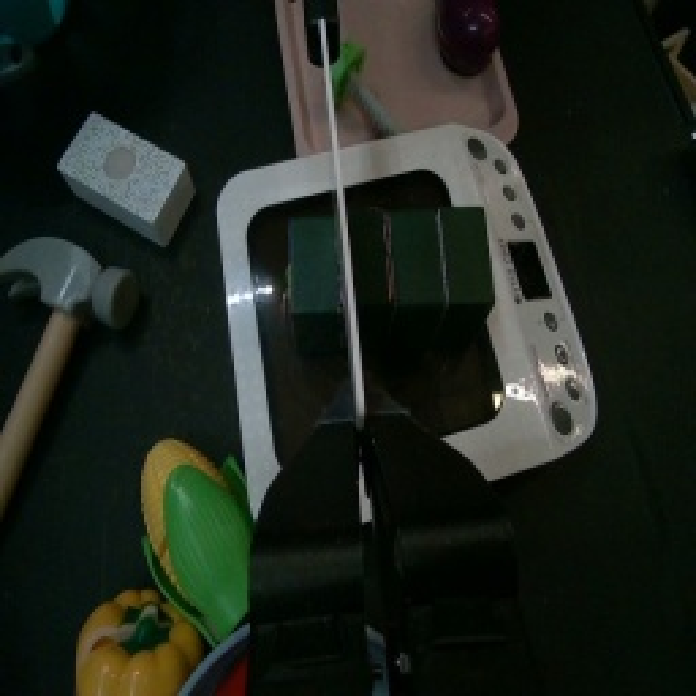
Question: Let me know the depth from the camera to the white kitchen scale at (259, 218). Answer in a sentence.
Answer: The photo places the white kitchen scale at (259, 218) at a depth of 20.5 cm.

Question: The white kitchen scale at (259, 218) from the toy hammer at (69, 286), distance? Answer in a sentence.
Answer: Between the white kitchen scale at (259, 218) and the toy hammer at (69, 286), the distance is 9.2 cm.

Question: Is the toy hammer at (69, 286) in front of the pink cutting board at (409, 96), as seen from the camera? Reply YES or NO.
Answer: YES.

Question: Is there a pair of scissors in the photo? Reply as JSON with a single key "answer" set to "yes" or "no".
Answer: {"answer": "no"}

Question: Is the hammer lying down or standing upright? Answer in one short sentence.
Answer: The hammer is lying down.

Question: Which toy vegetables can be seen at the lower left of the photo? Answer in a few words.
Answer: Corn cob, yellow pepper

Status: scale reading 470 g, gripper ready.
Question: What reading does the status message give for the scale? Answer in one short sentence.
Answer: The scale reading is 470 g.

